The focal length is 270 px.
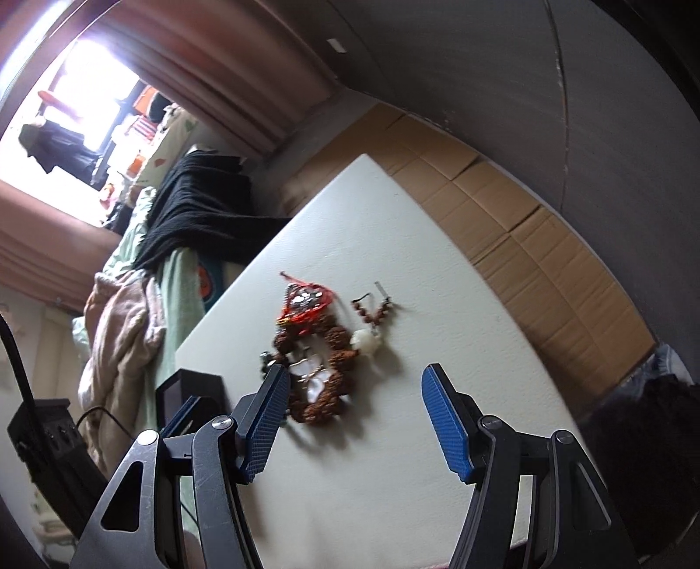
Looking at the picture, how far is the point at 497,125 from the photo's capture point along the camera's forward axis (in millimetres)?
464

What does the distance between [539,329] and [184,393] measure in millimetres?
619

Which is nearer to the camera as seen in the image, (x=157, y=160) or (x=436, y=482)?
(x=436, y=482)

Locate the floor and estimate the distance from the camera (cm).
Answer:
(525, 227), 53.8 cm

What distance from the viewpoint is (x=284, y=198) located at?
1.148 meters

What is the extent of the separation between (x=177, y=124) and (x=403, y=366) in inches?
66.06

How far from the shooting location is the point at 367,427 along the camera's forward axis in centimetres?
17.5

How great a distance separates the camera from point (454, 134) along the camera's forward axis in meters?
0.711

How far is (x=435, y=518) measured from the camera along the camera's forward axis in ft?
0.408

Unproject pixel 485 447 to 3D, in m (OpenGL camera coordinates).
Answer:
(0.041, -0.045, -0.067)

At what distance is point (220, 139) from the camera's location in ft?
3.848

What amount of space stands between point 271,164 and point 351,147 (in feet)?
1.989

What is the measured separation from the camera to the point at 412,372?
169 millimetres

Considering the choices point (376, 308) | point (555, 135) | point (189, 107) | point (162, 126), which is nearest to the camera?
point (376, 308)

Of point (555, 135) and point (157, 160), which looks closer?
point (555, 135)

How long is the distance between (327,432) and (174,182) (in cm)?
113.4

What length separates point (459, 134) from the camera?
0.678 meters

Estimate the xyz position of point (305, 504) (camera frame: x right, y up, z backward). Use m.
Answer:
(-0.041, -0.172, -0.179)
